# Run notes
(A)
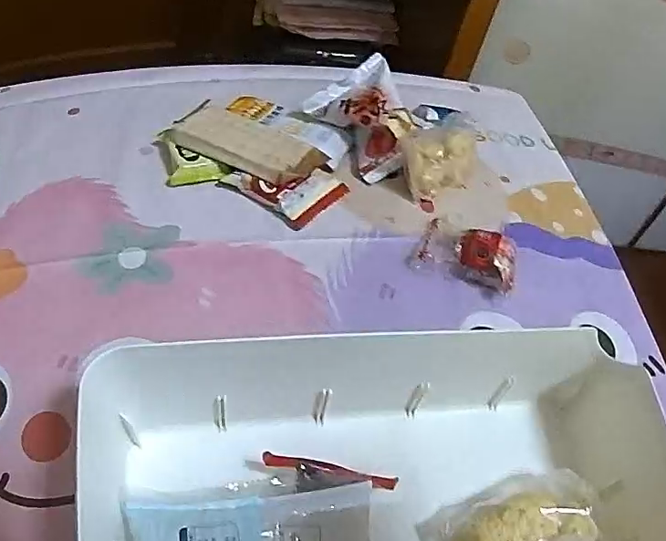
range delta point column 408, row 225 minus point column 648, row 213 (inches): -38.2
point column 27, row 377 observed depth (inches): 12.6
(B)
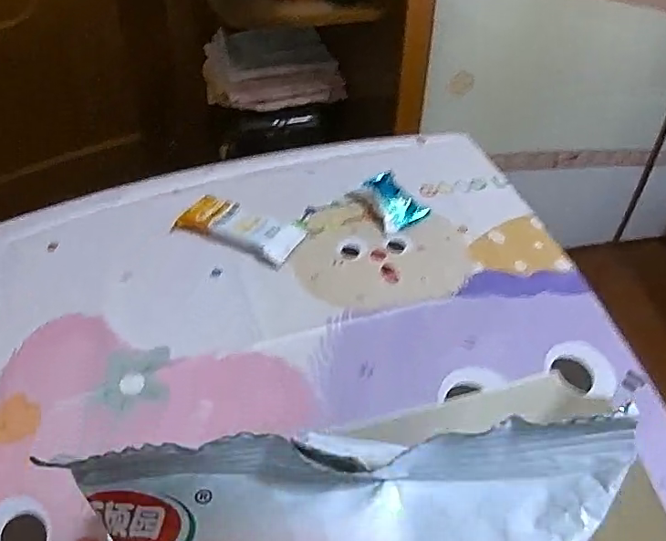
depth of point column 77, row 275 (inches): 20.1
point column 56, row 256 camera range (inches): 20.9
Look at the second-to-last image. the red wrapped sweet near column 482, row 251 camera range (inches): 16.2
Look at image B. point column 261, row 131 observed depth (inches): 49.1
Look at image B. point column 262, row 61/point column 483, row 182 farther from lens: point column 262, row 61
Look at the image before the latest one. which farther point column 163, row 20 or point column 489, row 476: point column 163, row 20
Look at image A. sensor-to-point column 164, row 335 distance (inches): 13.9
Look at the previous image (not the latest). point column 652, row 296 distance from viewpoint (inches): 57.7
